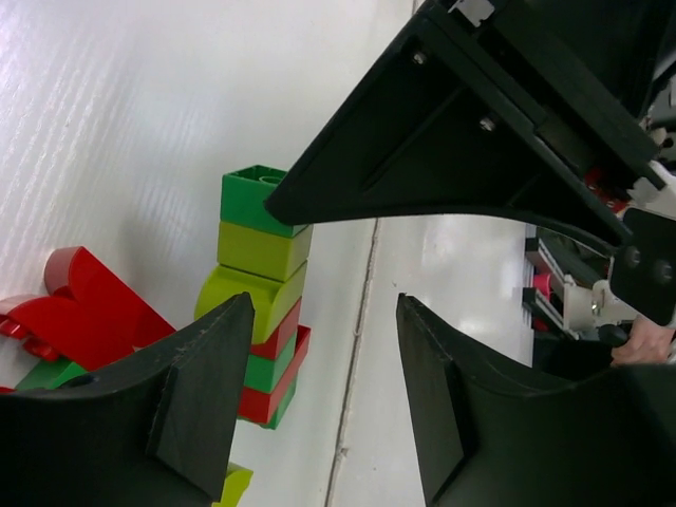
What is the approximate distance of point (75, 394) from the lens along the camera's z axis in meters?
0.06

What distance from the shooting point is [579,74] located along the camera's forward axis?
4.62 inches

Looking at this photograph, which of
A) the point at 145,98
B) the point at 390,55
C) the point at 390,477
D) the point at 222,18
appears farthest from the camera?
the point at 390,477

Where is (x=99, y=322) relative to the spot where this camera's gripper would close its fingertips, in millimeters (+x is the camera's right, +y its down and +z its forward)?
(-102, 12, 35)

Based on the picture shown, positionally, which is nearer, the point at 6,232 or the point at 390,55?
the point at 390,55

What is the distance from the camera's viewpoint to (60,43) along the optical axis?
203mm

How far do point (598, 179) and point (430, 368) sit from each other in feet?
0.30

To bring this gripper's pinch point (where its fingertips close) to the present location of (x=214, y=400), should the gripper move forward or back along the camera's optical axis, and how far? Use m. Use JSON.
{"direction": "back", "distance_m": 0.040}

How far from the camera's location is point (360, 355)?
1.259ft

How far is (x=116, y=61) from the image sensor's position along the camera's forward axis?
224mm

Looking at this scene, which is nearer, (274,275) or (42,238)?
(274,275)

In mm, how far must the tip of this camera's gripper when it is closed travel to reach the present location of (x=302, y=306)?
185

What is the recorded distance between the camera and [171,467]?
0.08m

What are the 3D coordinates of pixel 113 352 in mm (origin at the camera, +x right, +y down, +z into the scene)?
(-105, 45, 188)

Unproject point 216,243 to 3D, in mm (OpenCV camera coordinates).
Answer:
(-82, -7, 269)

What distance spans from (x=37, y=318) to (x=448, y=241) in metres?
0.46

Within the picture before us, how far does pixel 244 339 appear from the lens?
143 millimetres

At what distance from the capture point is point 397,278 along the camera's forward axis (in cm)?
44.1

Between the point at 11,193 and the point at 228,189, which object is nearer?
the point at 228,189

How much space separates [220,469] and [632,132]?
0.507 feet

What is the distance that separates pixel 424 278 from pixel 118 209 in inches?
13.59

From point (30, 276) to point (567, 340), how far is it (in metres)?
1.14

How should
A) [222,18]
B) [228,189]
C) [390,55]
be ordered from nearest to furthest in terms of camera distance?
[390,55], [228,189], [222,18]

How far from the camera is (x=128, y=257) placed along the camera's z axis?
0.23 metres

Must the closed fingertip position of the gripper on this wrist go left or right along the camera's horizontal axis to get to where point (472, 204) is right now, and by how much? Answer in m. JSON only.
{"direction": "right", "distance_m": 0.051}

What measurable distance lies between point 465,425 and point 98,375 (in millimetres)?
70

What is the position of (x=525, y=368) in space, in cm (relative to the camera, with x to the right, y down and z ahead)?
(3.7, 2.3, 8.2)
